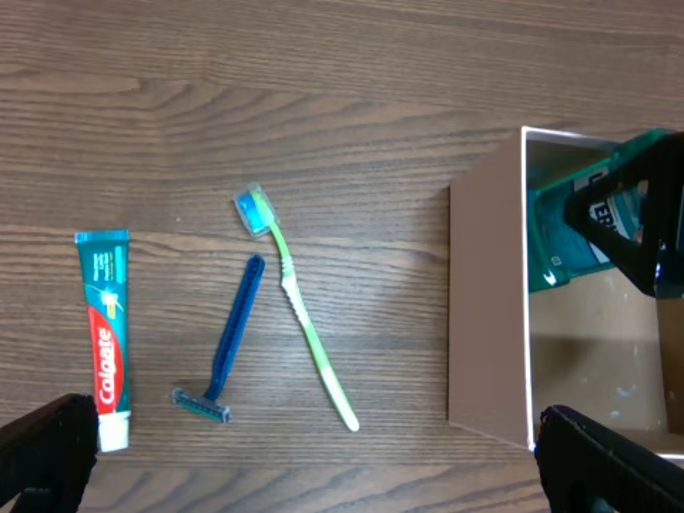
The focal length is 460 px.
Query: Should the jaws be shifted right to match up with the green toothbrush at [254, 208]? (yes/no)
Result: no
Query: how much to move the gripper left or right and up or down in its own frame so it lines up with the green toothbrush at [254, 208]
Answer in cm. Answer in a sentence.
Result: It's 4.4 centimeters to the left and 4.4 centimeters down in the gripper's frame.
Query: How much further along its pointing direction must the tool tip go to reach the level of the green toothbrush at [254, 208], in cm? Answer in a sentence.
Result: The gripper's remaining advance to be level with the green toothbrush at [254, 208] is 24.7 centimeters.
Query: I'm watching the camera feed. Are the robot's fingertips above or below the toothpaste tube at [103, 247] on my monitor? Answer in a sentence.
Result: In the picture, the robot's fingertips are below the toothpaste tube at [103, 247].
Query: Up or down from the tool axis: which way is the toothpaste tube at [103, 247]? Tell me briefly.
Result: You'd move down.
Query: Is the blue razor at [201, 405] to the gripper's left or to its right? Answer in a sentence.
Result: To center on the blue razor at [201, 405], the arm must translate left.
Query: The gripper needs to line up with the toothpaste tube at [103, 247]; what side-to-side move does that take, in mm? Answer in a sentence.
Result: The lateral offset of the toothpaste tube at [103, 247] from the gripper fingertips is 146 millimeters to the left.
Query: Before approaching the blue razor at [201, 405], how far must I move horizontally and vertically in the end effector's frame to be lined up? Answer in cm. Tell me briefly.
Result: You'd move 7.5 centimeters to the left and 15.2 centimeters down.
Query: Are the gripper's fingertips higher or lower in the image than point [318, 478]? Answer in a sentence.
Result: The gripper's fingertips are higher in the image.
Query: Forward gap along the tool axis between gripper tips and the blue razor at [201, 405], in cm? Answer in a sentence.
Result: Along where the gripper points, the separation between its tips and the blue razor at [201, 405] is 16.3 centimeters.
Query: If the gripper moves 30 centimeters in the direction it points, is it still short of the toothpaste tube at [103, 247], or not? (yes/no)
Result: no
